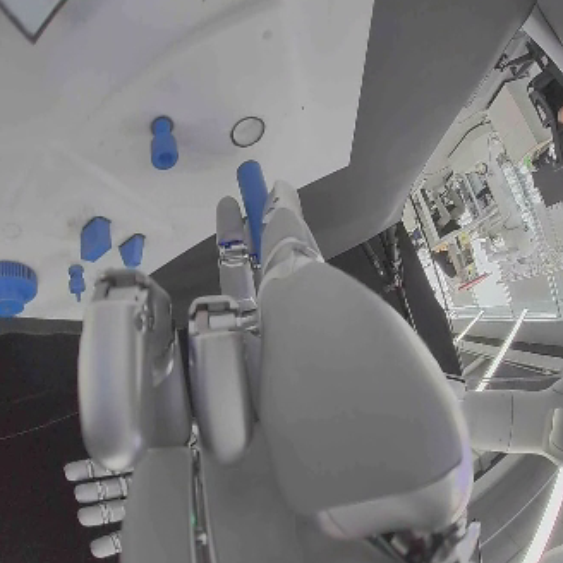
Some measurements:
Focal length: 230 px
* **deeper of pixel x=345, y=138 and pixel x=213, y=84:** pixel x=345, y=138
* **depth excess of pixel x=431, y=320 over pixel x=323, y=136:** 100.4 cm
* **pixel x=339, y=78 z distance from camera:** 12.1 cm
